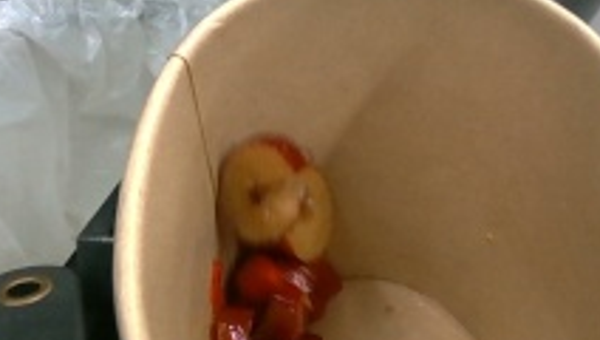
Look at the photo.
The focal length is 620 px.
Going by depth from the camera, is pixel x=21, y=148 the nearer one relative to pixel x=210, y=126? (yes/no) no
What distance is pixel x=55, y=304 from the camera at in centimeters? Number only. 6.8
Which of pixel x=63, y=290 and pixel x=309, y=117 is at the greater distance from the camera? pixel x=309, y=117
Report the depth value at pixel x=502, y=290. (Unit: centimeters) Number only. 12.7
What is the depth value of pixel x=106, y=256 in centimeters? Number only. 7.9
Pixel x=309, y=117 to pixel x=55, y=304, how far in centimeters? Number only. 6.2
